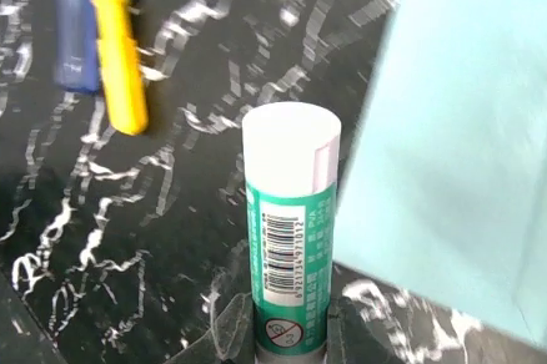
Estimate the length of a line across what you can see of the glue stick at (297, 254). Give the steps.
Real size: about 1.8 cm
Edges: (250, 254), (331, 254)
Apparent size = 331 - 250 = 81 px
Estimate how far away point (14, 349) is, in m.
0.415
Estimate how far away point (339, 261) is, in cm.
27.6
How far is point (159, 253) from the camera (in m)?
0.335
